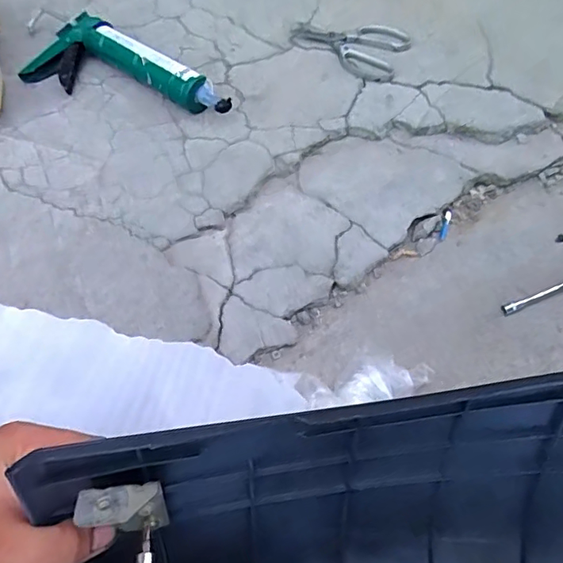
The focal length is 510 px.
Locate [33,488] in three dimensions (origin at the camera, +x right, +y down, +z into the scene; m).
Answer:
(-0.126, 0.106, 0.259)

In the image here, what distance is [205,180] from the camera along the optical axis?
64.9 cm

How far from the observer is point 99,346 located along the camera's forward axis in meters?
0.509

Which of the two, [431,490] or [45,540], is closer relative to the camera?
[45,540]

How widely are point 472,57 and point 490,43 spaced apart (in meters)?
0.054

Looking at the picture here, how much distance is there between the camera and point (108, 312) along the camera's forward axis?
558 millimetres

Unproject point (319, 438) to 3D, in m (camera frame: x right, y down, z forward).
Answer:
(0.021, 0.086, 0.277)

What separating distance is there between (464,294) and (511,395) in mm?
330

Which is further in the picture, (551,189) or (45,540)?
(551,189)

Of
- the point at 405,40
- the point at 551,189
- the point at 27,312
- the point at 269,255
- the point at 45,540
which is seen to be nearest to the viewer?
the point at 45,540

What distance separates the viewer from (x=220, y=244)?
2.007 ft

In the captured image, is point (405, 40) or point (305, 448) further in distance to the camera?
point (405, 40)

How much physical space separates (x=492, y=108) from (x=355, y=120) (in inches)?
7.68

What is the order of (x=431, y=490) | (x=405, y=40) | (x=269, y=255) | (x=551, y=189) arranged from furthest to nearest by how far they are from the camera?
(x=405, y=40)
(x=551, y=189)
(x=269, y=255)
(x=431, y=490)

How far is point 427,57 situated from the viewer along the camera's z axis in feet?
2.542

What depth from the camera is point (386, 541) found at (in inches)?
13.19

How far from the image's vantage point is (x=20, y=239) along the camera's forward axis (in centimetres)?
60.6

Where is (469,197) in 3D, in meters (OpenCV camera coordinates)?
(0.245, -0.109, 0.664)

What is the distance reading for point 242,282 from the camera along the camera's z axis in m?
0.586

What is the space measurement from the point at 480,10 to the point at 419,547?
834 millimetres

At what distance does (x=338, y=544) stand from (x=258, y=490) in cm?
8.5

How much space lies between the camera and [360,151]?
2.285 ft

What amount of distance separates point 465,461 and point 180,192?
465 mm
